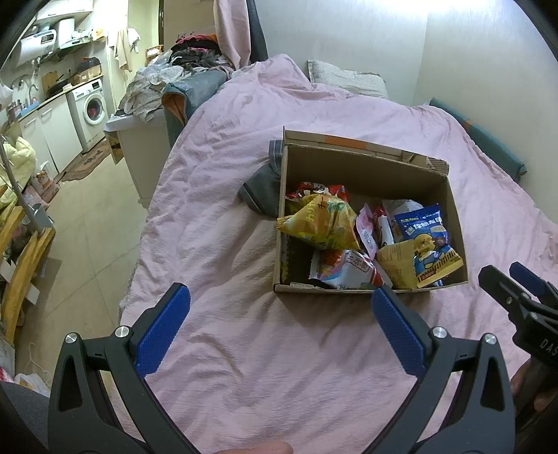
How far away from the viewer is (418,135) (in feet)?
2.49

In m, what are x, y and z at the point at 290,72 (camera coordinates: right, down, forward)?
(0.049, -0.734, 0.854)

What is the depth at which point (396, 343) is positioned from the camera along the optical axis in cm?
7.1

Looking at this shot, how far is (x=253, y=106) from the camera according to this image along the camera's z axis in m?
0.64

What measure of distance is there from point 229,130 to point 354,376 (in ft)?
1.85

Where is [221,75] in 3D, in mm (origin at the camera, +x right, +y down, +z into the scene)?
(-221, -561, 646)

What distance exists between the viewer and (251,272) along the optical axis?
1.002 ft

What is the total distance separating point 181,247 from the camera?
31.7 centimetres

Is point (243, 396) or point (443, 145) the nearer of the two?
point (243, 396)

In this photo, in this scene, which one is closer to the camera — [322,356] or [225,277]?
[322,356]

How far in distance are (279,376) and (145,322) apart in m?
0.20

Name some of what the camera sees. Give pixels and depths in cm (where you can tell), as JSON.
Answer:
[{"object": "washing machine", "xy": [89, 104]}, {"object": "yellow chip bag", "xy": [319, 223], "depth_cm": 21.9}, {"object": "open cardboard box", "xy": [369, 167], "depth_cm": 29.7}, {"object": "dark garment", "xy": [262, 192], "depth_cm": 38.3}]

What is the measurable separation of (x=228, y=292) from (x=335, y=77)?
1.56 metres

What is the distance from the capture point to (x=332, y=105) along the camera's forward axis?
0.86 meters

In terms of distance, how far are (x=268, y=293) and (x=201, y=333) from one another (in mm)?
107

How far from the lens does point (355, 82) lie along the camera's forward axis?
1.26m

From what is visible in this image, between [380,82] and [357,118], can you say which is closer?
[357,118]

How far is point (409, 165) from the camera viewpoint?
27.7 centimetres
